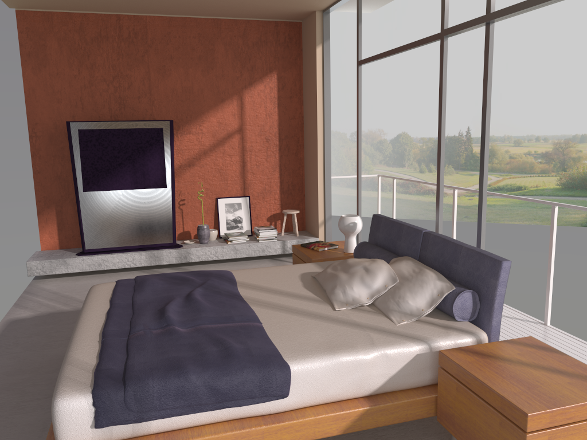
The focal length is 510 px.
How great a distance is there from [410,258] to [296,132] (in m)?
3.94

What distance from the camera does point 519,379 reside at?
2.25 metres

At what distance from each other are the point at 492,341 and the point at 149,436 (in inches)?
74.5

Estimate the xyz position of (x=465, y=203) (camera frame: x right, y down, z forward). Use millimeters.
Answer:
(7506, -714, 22225)

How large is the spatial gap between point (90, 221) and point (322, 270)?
10.9 ft

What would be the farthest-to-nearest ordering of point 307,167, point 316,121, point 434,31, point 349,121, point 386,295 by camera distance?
point 349,121, point 434,31, point 307,167, point 316,121, point 386,295

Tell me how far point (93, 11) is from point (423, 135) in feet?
60.1

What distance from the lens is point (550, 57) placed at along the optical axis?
65.8 feet

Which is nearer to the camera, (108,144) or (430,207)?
(108,144)

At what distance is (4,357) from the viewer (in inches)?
154

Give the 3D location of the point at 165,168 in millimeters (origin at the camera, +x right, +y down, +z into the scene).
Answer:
(-1574, -637, 6246)

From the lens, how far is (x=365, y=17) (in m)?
22.6

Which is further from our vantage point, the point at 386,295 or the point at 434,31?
the point at 434,31

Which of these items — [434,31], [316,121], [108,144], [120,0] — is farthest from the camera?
[434,31]

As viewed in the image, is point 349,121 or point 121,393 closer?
point 121,393

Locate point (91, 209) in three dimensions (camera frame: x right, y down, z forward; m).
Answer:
(-2.40, -0.13, 6.05)

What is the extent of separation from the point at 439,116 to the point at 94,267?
4.28 metres

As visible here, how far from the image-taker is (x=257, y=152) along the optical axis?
274 inches

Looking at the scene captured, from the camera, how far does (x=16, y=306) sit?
5.11 meters

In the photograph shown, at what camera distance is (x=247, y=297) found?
3.45m

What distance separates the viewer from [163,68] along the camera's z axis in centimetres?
646

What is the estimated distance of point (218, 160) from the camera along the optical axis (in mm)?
6839

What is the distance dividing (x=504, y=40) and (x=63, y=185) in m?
19.5
